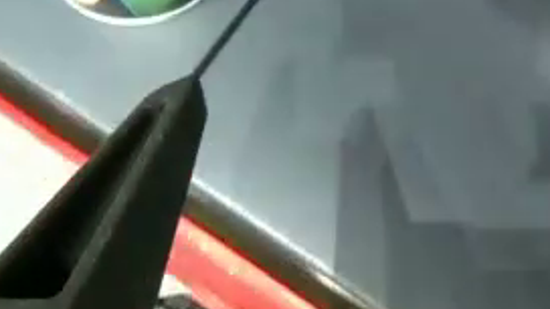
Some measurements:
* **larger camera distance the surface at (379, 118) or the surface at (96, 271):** The surface at (379, 118)
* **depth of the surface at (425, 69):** 8.6 in
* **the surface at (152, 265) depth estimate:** 4.1 in
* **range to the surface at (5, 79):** 9.6 in
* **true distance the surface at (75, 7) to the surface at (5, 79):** 1.3 in
